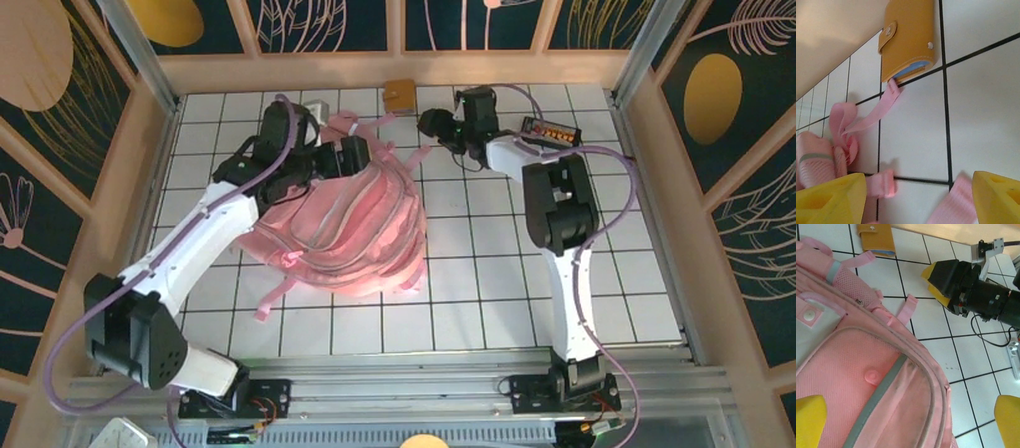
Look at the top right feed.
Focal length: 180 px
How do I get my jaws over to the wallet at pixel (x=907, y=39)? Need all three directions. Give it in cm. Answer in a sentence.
The fingertips need to go 0.9 centimeters left, 5.7 centimeters up and 12.9 centimeters forward.

